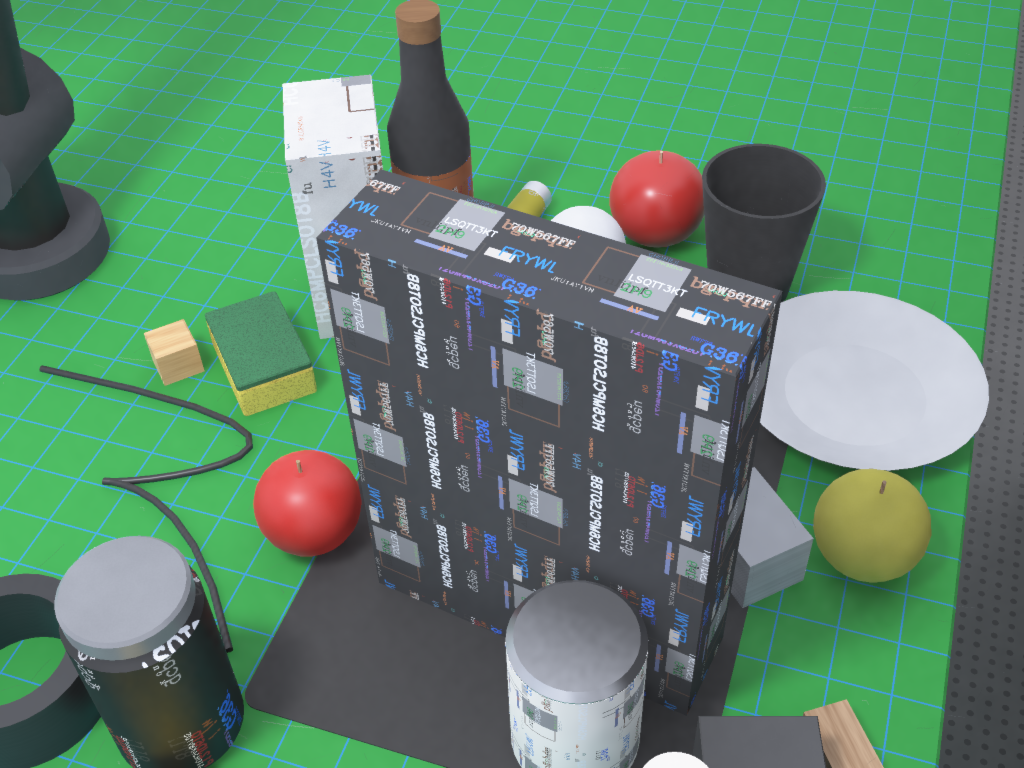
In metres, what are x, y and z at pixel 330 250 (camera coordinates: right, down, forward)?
(-0.087, -0.064, 0.602)

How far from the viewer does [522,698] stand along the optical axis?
2.137ft

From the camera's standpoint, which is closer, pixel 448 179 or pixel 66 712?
pixel 66 712

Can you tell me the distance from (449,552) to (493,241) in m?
0.224

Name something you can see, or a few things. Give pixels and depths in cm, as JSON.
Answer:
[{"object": "cube", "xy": [174, 352], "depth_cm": 92.0}]

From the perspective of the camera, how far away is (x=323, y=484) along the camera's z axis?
78.9 centimetres

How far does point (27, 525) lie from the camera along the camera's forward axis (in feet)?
2.793

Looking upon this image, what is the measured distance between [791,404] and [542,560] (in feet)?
0.935

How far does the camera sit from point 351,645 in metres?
0.778

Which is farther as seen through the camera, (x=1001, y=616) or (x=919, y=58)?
(x=1001, y=616)

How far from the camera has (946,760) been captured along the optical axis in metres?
1.645

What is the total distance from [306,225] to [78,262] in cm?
23.4

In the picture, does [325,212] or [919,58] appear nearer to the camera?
[325,212]

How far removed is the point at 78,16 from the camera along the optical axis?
4.296ft

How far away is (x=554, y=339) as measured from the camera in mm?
568

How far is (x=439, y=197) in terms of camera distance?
61.8cm

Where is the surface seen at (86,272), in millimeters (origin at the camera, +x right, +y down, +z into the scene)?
(-344, -90, 1016)

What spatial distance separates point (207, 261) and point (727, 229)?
1.393ft
